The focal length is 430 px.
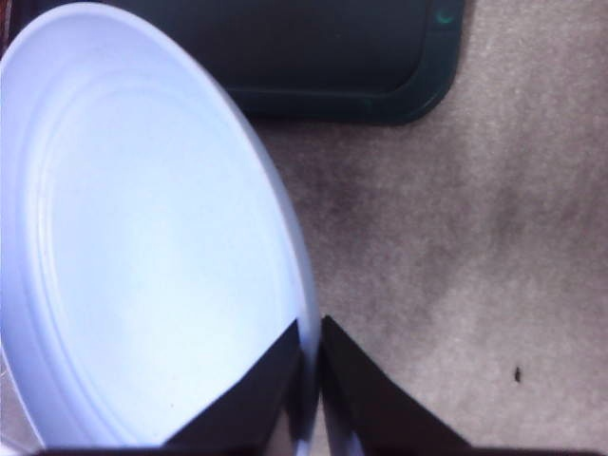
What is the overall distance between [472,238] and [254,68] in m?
0.123

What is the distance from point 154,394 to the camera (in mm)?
179

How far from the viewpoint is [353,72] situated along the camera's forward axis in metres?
0.180

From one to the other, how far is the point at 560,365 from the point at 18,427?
31.7 centimetres

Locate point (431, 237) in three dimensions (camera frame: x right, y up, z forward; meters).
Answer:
(0.048, -0.004, 0.171)

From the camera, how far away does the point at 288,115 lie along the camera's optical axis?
192 mm

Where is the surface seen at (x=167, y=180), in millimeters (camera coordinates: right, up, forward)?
(-50, 16, 150)

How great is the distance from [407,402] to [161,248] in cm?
11.5

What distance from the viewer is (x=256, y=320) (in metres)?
0.136

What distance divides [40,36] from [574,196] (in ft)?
0.624

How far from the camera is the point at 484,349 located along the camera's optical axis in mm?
163

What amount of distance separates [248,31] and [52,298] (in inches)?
6.31

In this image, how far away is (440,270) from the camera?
17.0cm

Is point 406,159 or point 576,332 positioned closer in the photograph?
point 576,332

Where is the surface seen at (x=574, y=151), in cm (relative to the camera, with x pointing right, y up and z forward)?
(9.2, 2.6, 15.2)

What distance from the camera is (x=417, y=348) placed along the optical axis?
0.173m

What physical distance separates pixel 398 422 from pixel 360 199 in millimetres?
120

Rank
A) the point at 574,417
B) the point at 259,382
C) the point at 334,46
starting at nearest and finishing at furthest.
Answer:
the point at 259,382 < the point at 574,417 < the point at 334,46

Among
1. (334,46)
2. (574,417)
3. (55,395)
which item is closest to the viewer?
(574,417)

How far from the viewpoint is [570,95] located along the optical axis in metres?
0.152

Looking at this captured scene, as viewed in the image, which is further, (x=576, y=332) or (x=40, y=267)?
(x=40, y=267)

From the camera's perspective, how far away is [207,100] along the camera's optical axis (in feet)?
0.397

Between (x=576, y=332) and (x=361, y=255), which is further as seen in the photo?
(x=361, y=255)
